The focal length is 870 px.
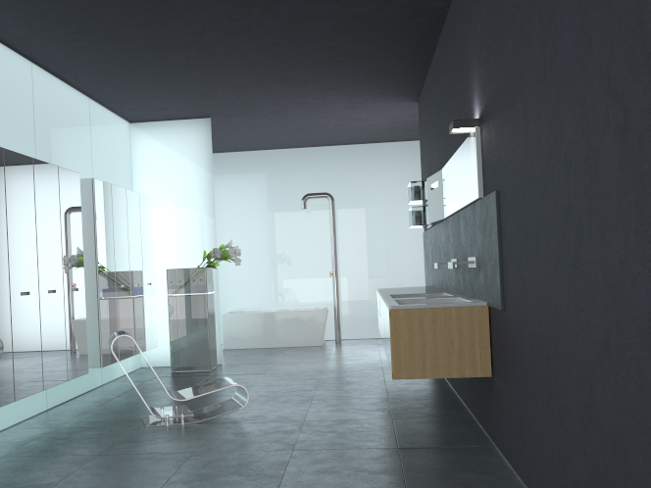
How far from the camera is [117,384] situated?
11.2m

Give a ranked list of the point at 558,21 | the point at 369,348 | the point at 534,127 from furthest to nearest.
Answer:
the point at 369,348 → the point at 534,127 → the point at 558,21

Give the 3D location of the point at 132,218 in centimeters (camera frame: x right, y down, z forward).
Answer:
(-261, -35, 1162)

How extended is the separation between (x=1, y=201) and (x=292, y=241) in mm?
9872

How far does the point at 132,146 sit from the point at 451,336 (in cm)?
804

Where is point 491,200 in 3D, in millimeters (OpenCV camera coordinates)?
(1143, -300, 6114)

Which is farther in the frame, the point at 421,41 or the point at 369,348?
the point at 369,348

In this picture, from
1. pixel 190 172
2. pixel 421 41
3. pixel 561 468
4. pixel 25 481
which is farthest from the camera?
pixel 190 172

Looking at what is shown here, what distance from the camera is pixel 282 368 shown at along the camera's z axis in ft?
40.3

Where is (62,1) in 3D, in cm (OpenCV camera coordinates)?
(-226, -208, 738)

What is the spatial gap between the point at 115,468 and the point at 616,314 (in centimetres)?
414

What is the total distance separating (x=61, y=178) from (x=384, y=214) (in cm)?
891

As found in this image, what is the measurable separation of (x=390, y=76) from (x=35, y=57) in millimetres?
4413

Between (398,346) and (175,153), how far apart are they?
7524mm

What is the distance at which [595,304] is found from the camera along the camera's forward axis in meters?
3.59

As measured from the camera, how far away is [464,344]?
6553 millimetres

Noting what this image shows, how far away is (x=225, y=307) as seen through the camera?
16965 mm

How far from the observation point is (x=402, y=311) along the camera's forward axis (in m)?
6.58

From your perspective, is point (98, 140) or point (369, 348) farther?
point (369, 348)

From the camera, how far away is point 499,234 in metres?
5.92

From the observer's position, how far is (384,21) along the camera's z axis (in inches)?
340

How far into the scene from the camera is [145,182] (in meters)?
13.2

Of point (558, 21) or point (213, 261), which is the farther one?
point (213, 261)
